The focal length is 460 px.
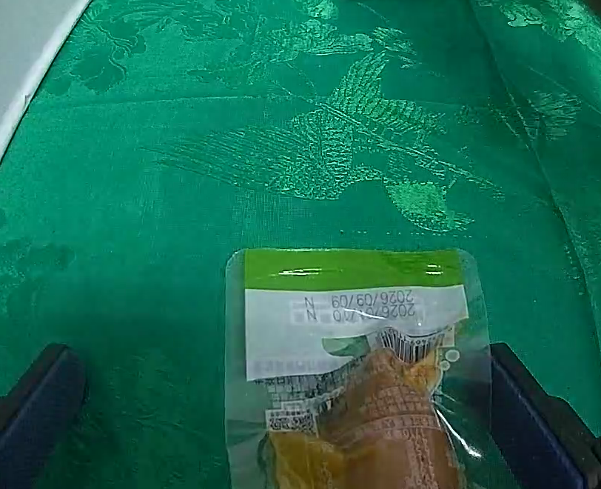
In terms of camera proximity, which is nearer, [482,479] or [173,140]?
[482,479]

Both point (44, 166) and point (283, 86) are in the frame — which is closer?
point (44, 166)

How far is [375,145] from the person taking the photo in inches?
6.24

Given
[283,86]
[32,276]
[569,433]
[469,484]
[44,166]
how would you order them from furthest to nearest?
1. [283,86]
2. [44,166]
3. [32,276]
4. [469,484]
5. [569,433]

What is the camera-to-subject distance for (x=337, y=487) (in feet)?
0.291

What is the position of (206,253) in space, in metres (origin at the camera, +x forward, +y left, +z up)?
(0.132, 0.027, -0.003)

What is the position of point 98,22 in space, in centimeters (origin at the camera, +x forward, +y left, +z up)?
(20.4, 10.6, 11.6)

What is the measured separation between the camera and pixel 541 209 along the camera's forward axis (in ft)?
0.477

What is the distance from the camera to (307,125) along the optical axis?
0.534 feet

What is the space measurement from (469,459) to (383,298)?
50 millimetres

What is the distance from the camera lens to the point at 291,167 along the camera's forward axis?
0.496 feet

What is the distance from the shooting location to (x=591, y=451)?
69mm

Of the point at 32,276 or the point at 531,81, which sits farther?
the point at 531,81

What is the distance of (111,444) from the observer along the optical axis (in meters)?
0.100

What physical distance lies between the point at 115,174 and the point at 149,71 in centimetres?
5.9

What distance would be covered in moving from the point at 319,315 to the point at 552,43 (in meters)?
0.209

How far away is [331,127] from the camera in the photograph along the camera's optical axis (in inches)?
6.41

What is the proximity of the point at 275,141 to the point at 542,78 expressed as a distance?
138mm

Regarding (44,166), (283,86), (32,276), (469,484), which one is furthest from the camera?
(283,86)

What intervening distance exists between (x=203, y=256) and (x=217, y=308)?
0.017m

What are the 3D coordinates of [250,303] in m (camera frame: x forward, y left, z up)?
(0.123, 0.013, -0.016)

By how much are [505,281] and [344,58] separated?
117mm

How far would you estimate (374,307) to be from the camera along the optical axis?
0.123 metres
